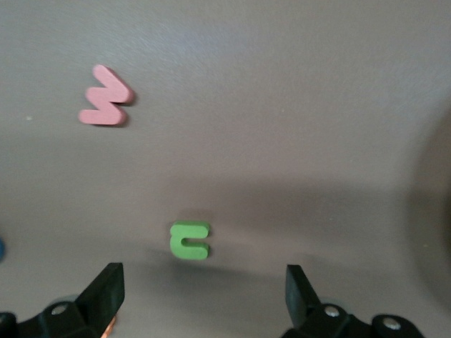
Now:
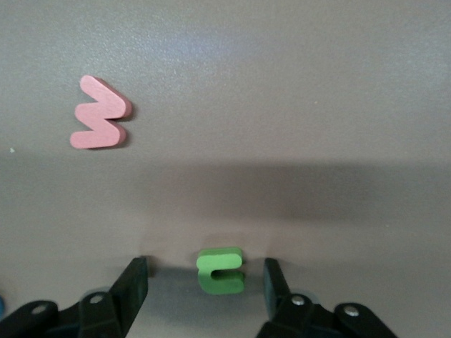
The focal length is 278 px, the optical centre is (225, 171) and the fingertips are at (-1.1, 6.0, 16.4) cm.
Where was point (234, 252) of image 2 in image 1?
[202, 225]
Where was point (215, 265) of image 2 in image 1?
[186, 234]
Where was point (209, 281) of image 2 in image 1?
[178, 247]
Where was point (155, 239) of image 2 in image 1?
[139, 207]
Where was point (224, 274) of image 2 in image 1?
[191, 241]
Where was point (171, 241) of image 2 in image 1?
[152, 210]
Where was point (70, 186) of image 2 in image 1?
[73, 153]
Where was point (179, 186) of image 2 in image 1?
[164, 165]
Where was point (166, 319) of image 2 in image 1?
[140, 277]
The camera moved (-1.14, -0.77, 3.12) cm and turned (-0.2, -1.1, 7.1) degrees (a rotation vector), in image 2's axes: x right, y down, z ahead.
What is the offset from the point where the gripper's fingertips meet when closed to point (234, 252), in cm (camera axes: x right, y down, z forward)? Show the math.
Match in image 1: (202, 225)
Lens distortion: small
With the camera's turn undone = (202, 225) rotated by (0.2, 1.1, -7.1) degrees = (214, 226)
Shift in y = 226 - 252 = -26 px
Pixels from centre = 226 - 171 = 55 px
Depth = (focal length * move down - pixels from centre * move ahead) / shift = (278 * (-0.77) - 55 * 3.12) / (-26) = (-214.06 - 171.6) / (-26) = -385.66 / (-26) = 14.8 cm
Right of the camera = (x - centre x) * depth / focal length = (234 - 225) * 14.8 / 278 = 0.5 cm
Down from the camera = (y - centre y) * depth / focal length = (252 - 171) * 14.8 / 278 = 4.3 cm
From the fingertips = (right, down, depth) - fingertips = (0.5, 4.3, 14.8) - (-1.1, 6.0, 16.4) = (1.6, -1.7, -1.6) cm
Would closing now pinch that exact spot? maybe
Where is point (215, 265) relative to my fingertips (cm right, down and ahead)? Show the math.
Match in image 1: (186, 234)
Lens distortion: small
With the camera's turn undone = (186, 234) rotated by (0.2, 1.1, -7.1) degrees = (199, 237)
Shift in y = 237 - 265 = -28 px
Pixels from centre = 237 - 171 = 66 px
Depth = (focal length * move down - pixels from centre * move ahead) / shift = (278 * (-0.77) - 66 * 3.12) / (-28) = (-214.06 - 205.92) / (-28) = -419.98 / (-28) = 15.0 cm
Right of the camera = (x - centre x) * depth / focal length = (215 - 225) * 15.0 / 278 = -0.5 cm
Down from the camera = (y - centre y) * depth / focal length = (265 - 171) * 15.0 / 278 = 5.1 cm
From the fingertips = (right, down, depth) - fingertips = (-0.5, 5.1, 15.0) - (-1.1, 6.0, 16.4) = (0.6, -0.9, -1.4) cm
Would closing now pinch that exact spot? yes
